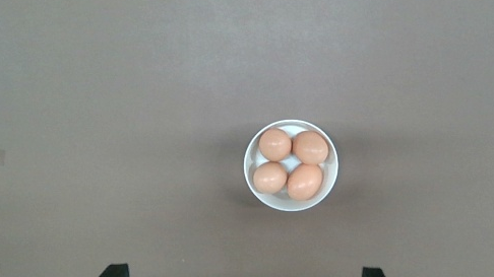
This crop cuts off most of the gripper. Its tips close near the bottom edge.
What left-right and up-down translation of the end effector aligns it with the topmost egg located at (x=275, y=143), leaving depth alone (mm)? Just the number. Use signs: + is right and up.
[15, 8]
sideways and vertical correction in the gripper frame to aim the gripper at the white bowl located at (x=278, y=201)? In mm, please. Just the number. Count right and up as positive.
[18, -72]
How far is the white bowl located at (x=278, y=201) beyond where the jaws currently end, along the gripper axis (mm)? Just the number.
349
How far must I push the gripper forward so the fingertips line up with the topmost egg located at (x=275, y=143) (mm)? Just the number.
331
